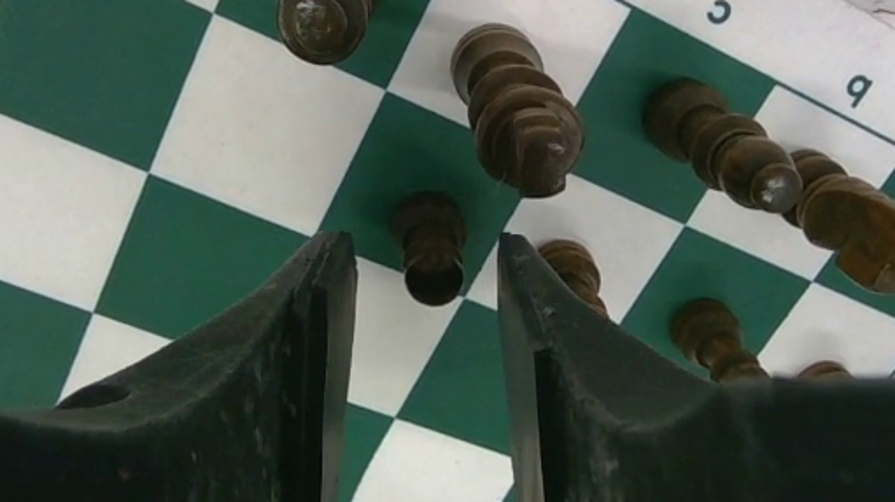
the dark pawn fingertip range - 0.7 cm
